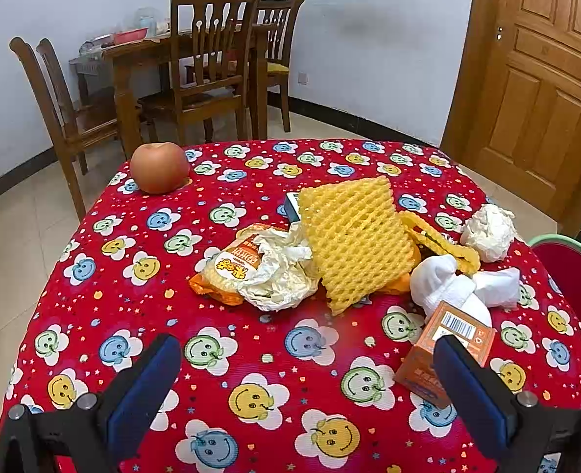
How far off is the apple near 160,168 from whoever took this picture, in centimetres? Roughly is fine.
33 centimetres
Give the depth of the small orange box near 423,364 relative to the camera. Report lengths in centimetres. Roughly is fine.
15 centimetres
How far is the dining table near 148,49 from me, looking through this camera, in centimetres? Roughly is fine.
88 centimetres
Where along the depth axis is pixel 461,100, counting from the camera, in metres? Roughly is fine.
1.32 metres
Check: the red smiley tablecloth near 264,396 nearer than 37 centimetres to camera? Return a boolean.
True
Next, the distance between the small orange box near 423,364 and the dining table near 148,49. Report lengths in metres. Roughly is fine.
1.22 metres
